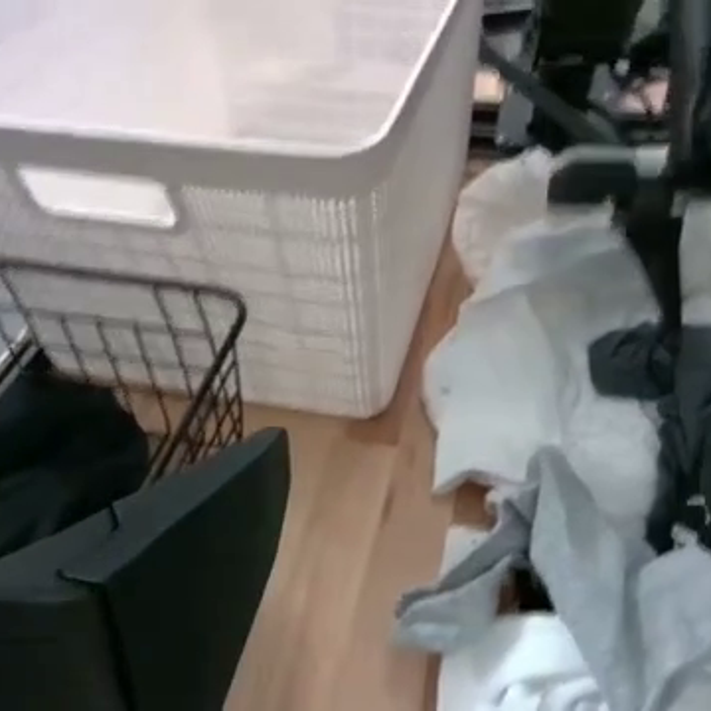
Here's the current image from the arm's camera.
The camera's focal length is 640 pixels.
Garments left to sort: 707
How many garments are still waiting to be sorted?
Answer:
There are 707 garments left to sort.
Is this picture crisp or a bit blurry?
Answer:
A bit blurry
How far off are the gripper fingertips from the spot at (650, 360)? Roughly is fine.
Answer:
32 centimeters
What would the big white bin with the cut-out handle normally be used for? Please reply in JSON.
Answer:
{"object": "white plastic bin", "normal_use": "storing or carrying household items such as laundry"}
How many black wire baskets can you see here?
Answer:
There is one black wire basket.
